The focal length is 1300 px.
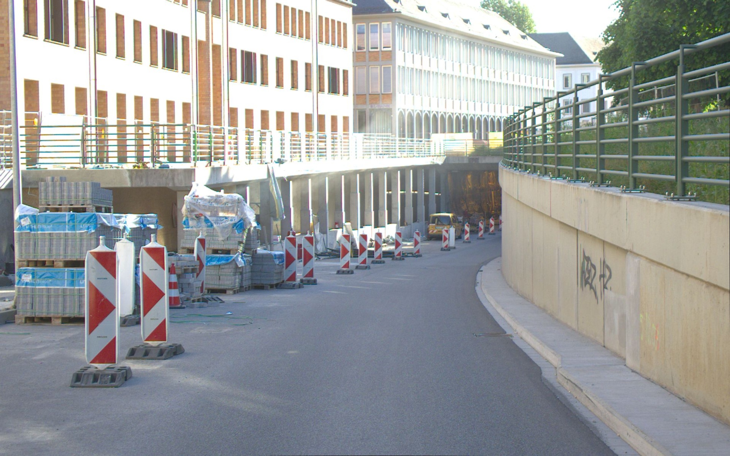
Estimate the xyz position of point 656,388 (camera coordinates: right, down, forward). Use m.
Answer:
(2.37, 1.32, 10.47)

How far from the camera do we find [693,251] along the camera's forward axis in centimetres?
946

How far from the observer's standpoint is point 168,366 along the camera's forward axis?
13565 millimetres

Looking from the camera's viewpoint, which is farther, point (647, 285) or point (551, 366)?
point (551, 366)

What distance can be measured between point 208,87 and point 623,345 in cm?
6477

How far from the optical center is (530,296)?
24.1m

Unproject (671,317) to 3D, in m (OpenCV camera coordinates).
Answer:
(2.43, 0.73, 10.23)

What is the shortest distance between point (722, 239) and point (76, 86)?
48.3 m

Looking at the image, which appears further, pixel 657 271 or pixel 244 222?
pixel 244 222

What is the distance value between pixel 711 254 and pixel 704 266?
195mm

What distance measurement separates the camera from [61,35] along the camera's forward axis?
5271 cm

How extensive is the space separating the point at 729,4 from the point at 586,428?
2935 centimetres

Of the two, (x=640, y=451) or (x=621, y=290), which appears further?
(x=621, y=290)

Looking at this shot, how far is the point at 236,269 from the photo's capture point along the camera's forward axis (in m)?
26.5

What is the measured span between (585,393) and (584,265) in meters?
5.23

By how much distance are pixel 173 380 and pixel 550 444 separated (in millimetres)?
4444

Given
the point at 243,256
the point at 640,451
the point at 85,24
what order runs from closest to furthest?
the point at 640,451 < the point at 243,256 < the point at 85,24

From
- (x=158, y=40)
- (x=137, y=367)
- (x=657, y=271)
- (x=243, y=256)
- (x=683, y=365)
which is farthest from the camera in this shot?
(x=158, y=40)

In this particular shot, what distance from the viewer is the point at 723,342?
8.62m

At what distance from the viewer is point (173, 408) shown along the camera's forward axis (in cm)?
1020

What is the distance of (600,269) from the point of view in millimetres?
14504

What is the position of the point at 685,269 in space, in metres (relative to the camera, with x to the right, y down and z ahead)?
(2.41, 0.34, 9.73)

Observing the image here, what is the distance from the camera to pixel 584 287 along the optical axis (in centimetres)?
1586
